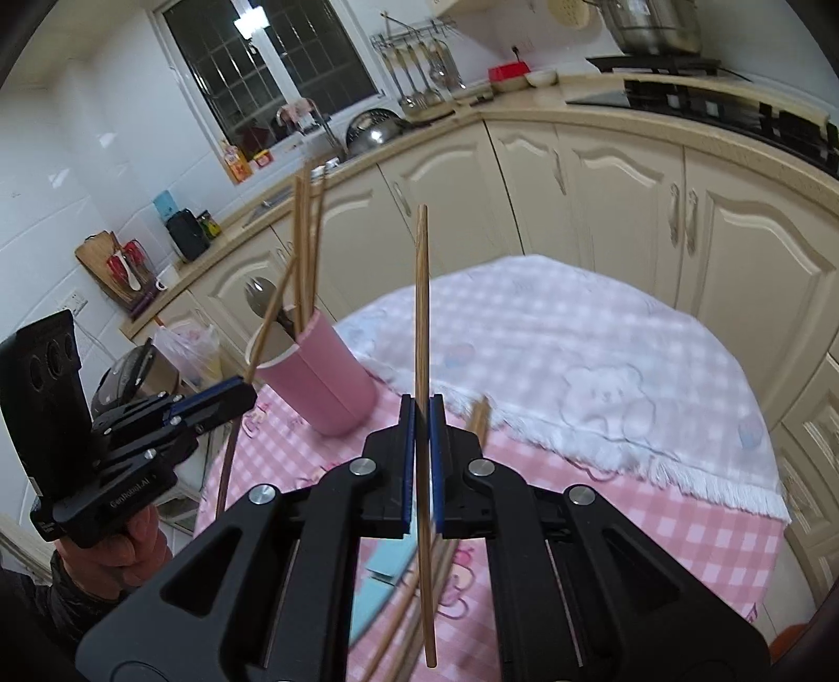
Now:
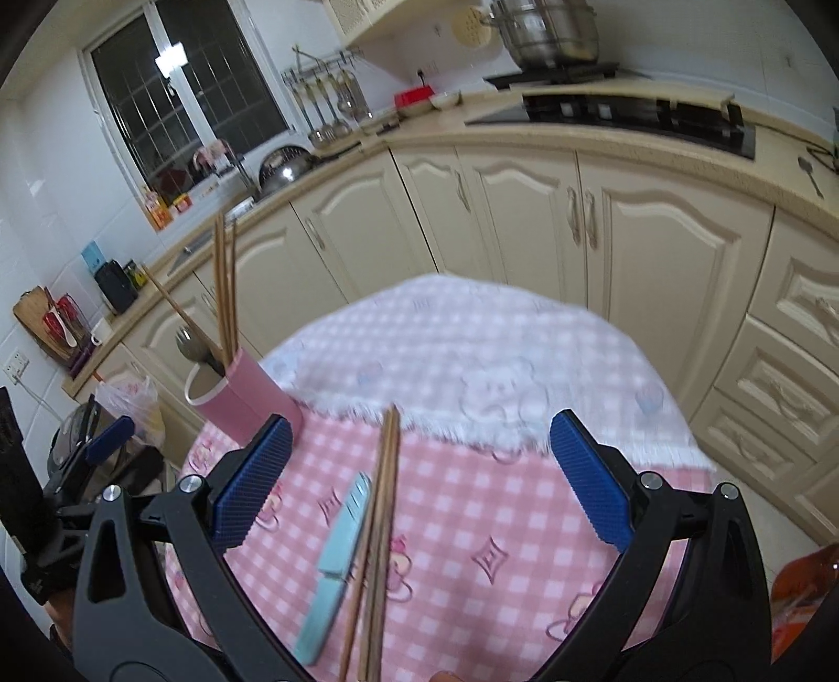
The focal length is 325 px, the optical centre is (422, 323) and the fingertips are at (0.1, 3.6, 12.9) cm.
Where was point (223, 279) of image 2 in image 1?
[305, 233]
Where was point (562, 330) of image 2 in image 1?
[673, 339]
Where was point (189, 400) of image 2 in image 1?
[252, 355]
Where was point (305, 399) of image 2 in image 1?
[382, 374]
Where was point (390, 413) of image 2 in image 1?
[480, 405]
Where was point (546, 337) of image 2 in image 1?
[657, 344]
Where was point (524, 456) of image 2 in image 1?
[621, 477]
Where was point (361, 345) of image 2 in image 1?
[451, 322]
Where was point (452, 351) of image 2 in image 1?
[555, 344]
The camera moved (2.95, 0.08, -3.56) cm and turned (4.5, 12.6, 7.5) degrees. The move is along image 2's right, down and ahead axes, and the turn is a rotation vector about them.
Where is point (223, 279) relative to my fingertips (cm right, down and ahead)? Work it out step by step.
Match in image 1: (305, 233)
Lens distortion: too large to triangulate
Estimated depth ≈ 26.5 cm
Right of the camera ≈ -19.0 cm
Down from the camera ≈ -4.2 cm
Offset = (right, down, depth) - fingertips = (-19.0, -4.2, 26.5) - (0.1, 3.6, 12.9) = (-19.1, -7.8, 13.6) cm
Is that point where the fingertips would close? no
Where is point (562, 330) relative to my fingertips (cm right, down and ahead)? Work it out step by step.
Match in image 1: (673, 339)
Lens distortion: too large to triangulate
Estimated depth ≈ 29.4 cm
Right of the camera ≈ 13.5 cm
Down from the camera ≈ 0.7 cm
Offset = (right, down, depth) - fingertips = (13.5, 0.7, 29.4) - (0.1, 3.6, 12.9) = (13.4, -2.9, 16.5) cm
Is that point where the fingertips would close? no
